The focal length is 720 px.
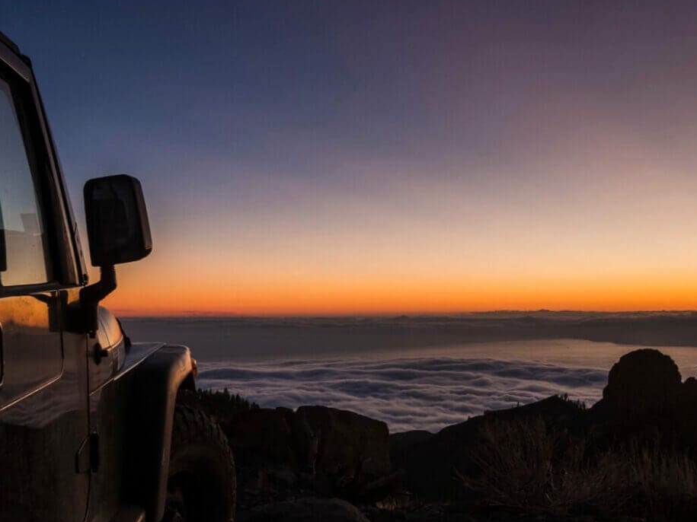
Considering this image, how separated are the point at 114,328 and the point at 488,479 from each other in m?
4.38

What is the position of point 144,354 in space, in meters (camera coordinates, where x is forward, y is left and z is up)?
(3.48, 0.94, -0.44)

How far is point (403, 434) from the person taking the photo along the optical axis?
17093mm

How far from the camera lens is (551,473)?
5974mm

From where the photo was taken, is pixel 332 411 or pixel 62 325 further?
pixel 332 411

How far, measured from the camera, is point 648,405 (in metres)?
12.8

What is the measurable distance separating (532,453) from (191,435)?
3629 mm

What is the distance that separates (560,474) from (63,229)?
5223 millimetres

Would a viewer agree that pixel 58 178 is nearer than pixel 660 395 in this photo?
Yes

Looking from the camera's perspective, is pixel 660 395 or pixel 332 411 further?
pixel 660 395

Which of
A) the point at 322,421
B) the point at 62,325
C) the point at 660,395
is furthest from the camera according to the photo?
the point at 660,395

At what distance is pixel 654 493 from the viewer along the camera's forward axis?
589 cm

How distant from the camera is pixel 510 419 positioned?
1539 cm

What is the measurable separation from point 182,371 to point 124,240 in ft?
4.03

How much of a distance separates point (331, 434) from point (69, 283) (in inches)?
331

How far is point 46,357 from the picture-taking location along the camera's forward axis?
2.15 metres

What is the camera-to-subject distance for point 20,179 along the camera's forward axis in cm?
238

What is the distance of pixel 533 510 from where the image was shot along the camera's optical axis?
529 cm

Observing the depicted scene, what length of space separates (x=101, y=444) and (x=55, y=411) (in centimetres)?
56

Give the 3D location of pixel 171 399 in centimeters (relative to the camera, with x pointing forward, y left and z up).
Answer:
(323, 76, -61)

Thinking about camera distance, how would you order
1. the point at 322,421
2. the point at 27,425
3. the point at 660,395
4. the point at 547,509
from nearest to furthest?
the point at 27,425, the point at 547,509, the point at 322,421, the point at 660,395

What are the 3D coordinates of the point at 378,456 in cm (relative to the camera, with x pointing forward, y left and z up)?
(1161, -51, -319)

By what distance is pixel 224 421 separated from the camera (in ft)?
33.6
